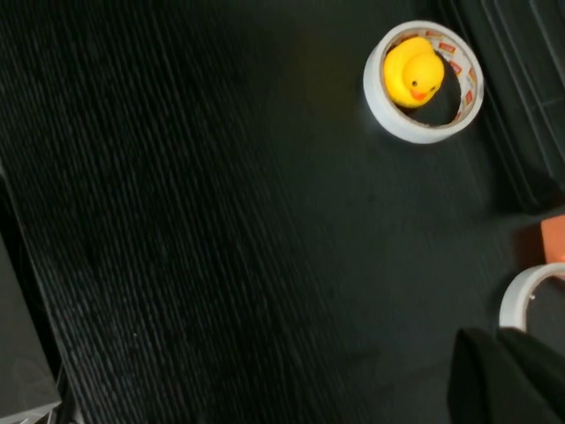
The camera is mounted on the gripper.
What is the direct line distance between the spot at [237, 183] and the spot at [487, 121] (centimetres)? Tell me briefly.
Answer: Roughly 21 cm.
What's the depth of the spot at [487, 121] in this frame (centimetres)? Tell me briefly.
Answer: Roughly 43 cm.
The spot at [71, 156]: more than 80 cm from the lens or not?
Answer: no
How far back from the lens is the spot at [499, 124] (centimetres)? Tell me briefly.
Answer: Estimated at 43 cm.
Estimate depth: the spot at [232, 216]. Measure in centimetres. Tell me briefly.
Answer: I'd estimate 37 cm.
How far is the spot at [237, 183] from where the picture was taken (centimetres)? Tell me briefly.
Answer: 38 cm or so.
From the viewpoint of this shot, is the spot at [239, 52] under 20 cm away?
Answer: no
